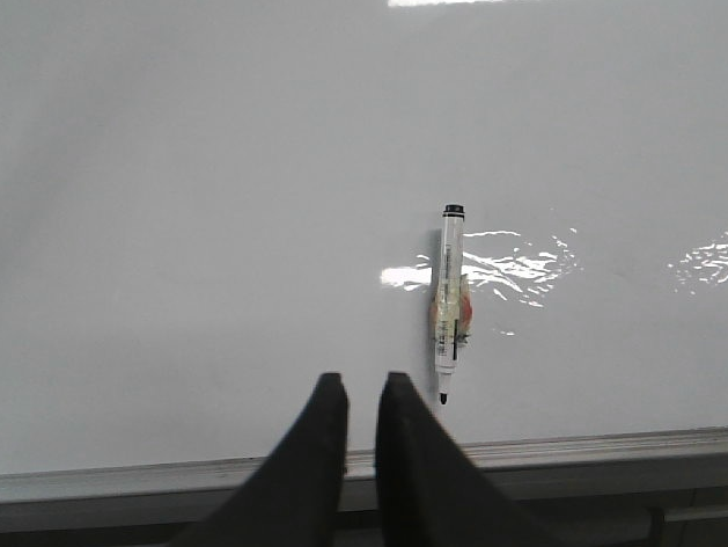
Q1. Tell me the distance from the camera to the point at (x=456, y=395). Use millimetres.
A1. 413mm

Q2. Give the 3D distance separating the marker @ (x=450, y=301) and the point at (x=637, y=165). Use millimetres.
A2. 179mm

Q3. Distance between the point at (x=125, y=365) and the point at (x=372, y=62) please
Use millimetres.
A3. 284mm

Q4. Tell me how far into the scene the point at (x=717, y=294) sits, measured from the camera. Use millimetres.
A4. 421mm

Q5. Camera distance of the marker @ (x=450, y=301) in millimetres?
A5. 390mm

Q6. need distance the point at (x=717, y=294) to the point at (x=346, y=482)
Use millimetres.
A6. 300mm

